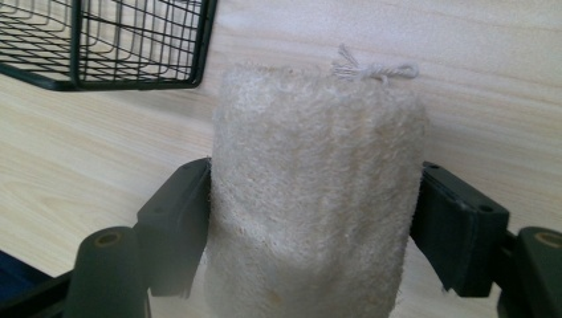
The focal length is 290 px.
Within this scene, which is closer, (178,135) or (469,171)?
(469,171)

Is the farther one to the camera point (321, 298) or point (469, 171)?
point (469, 171)

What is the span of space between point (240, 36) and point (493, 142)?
0.131 meters

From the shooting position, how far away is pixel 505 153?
128mm

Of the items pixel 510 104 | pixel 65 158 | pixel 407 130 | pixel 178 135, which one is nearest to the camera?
pixel 407 130

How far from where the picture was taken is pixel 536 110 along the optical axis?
0.397 ft

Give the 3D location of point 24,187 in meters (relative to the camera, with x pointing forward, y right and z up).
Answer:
(0.230, -0.206, -0.023)

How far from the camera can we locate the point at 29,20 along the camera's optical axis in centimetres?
18.7

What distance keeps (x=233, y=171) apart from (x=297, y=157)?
18 millimetres

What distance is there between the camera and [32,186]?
226 millimetres

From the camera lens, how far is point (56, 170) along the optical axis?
8.42 inches

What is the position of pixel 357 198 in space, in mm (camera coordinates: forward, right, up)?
(69, 18, -9)

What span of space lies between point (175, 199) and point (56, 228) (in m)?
0.225

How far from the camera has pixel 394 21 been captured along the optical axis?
129 millimetres

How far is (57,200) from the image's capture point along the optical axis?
22.1 centimetres

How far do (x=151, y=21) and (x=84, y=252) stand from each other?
14.5 centimetres

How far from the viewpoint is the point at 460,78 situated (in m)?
0.126

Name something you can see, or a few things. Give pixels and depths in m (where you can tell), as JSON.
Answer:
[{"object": "cream loofah sponge", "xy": [312, 192], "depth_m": 0.068}, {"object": "wire basket", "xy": [80, 78]}]
